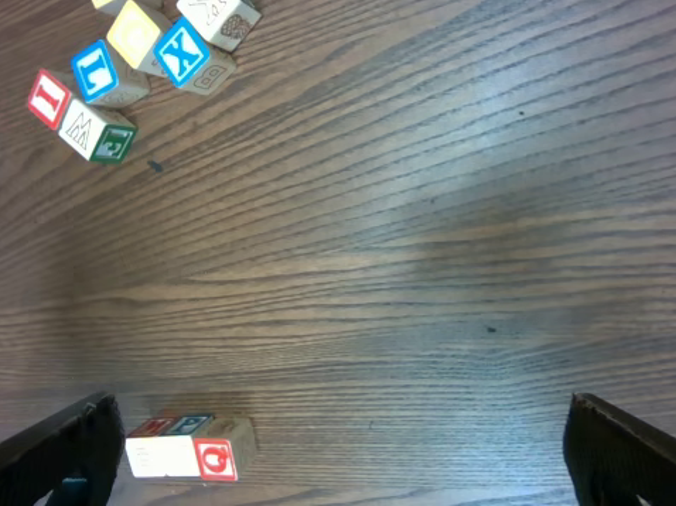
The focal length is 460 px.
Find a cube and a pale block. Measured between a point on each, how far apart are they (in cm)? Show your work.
Cube: pixel (198, 67), depth ≈ 26.5 cm
Pale block: pixel (139, 27), depth ≈ 27.2 cm
Offset across the image ≈ 4.6 cm
Depth offset = 27.2 − 26.5 = 0.7 cm
Distance = √(offset across the image² + depth offset²) = √(4.6² + 0.7²) = 4.7 cm
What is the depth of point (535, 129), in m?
0.243
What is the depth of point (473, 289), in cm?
26.7
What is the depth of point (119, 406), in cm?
36.8
